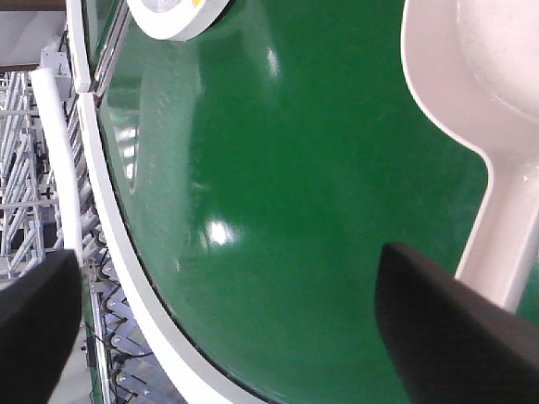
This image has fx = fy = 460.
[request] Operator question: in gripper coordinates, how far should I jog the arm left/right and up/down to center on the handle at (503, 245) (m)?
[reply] Move the gripper 0.140 m right and 0.053 m down.
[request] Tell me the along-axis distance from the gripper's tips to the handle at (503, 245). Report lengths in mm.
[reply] Estimated 98 mm.
